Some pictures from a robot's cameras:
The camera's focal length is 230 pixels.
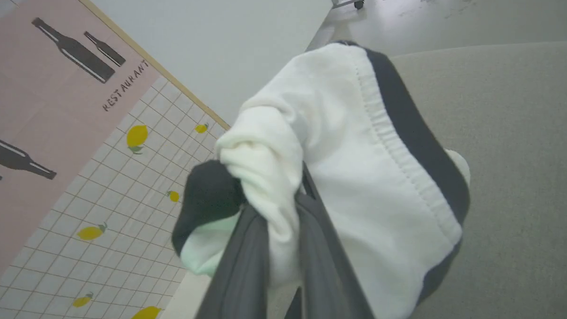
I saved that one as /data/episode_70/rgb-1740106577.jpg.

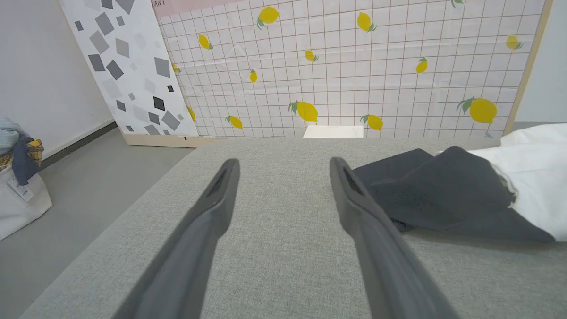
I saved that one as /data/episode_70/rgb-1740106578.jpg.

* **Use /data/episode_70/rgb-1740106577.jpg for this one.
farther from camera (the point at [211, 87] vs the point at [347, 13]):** The point at [347, 13].
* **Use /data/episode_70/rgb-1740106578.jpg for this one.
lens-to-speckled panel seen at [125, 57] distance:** 103.1cm.
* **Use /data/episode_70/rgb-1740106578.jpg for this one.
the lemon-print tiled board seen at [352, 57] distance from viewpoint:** 79.5cm.
